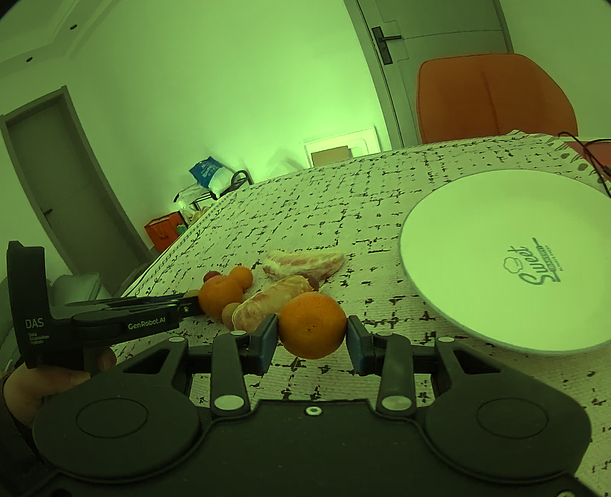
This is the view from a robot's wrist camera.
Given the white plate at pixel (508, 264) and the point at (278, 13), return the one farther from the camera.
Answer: point at (278, 13)
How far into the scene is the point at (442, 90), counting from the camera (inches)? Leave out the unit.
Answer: 22.1
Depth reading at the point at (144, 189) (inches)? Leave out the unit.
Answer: 88.2
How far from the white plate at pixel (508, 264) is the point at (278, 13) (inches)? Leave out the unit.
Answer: 70.3
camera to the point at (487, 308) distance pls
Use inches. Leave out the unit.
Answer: 6.2
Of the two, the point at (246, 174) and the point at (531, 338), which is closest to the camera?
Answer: point at (531, 338)
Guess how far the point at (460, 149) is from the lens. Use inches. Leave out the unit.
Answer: 15.3
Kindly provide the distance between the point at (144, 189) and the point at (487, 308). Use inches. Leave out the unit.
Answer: 107.6
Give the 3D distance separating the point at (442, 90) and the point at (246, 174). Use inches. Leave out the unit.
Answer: 61.6
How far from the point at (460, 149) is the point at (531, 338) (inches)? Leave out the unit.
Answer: 14.5
